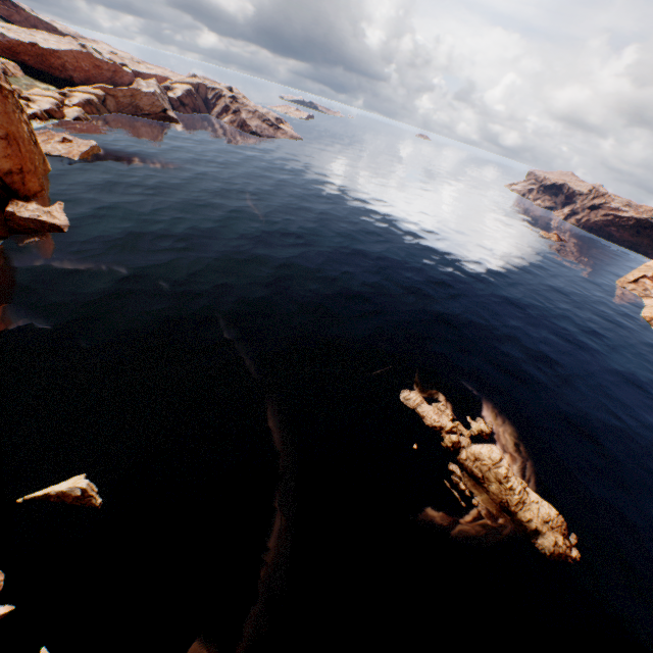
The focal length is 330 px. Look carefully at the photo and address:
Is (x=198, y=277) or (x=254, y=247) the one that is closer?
(x=198, y=277)

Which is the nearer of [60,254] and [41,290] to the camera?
[41,290]

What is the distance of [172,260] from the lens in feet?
140

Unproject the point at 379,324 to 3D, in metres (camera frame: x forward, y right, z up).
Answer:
(43.00, 6.92, 0.20)

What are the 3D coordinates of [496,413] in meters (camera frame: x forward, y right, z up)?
(35.19, 18.31, -9.40)

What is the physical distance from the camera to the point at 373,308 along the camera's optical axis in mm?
45938

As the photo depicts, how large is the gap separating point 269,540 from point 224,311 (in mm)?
23843

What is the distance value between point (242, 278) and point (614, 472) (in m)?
46.7

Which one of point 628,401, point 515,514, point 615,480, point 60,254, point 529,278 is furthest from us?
point 529,278

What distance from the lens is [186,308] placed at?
118 feet

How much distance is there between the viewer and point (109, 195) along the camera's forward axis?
5309 centimetres

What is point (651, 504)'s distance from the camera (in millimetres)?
30719

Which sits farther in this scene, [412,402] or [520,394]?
[520,394]

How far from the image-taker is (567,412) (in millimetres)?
38344

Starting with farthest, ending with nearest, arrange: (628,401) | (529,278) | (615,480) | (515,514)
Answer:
1. (529,278)
2. (628,401)
3. (615,480)
4. (515,514)

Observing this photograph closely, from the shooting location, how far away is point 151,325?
32656 millimetres

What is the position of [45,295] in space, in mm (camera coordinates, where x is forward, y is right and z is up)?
(32375, -27873, 3086)

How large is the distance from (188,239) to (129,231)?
303 inches

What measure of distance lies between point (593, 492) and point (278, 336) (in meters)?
33.7

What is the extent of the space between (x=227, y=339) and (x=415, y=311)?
27.7m

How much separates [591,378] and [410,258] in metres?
34.4

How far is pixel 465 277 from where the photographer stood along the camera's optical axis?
63.8m

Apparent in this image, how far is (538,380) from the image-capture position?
42.2 metres
